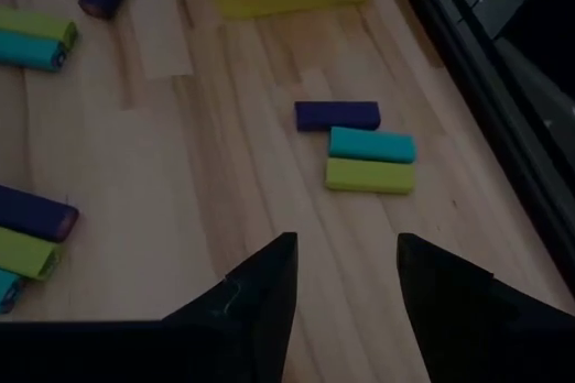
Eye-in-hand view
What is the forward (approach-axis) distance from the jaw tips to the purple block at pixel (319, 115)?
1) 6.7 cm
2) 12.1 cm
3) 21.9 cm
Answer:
3
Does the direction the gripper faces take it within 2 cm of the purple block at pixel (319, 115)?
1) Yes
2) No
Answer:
1
